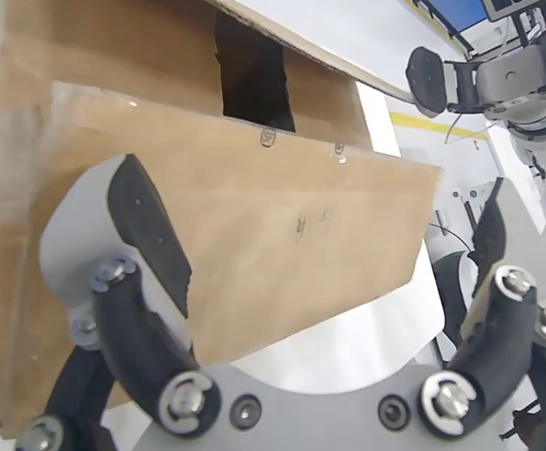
Estimate the camera's range to the spot at pixel (503, 63). Use cm.
25.0
Which is at less depth: the spot at pixel (37, 213) or the spot at pixel (440, 234)?
spot at pixel (37, 213)
Which one is less deep in the scene, the spot at pixel (105, 187) or the spot at pixel (426, 278)?
spot at pixel (105, 187)
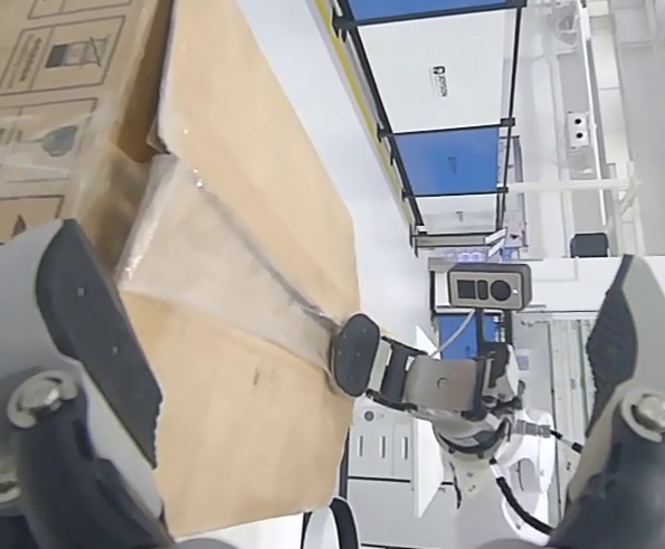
Estimate the camera's range to the spot at pixel (124, 338). Use cm.
11.3
Which is at less depth: the spot at pixel (519, 209) or the spot at pixel (22, 77)?
spot at pixel (22, 77)
Which one is less deep in the scene, the spot at pixel (562, 350) or the spot at pixel (544, 16)?
spot at pixel (544, 16)
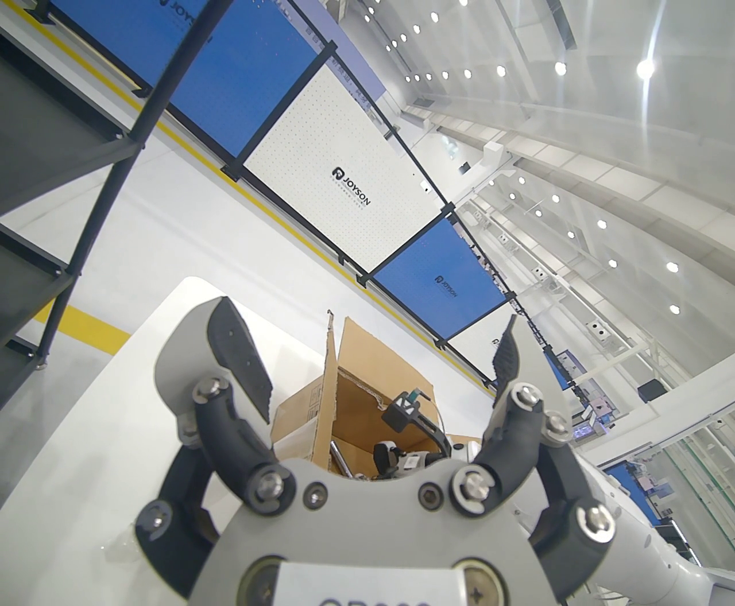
Estimate the camera's range to the spot at pixel (212, 100). Use cm.
184.0
Which is at less depth: the spot at pixel (588, 368) or the spot at pixel (117, 158)?
spot at pixel (117, 158)
Which one is less deep in the scene, the spot at pixel (93, 447) or the spot at pixel (253, 118)?
spot at pixel (93, 447)
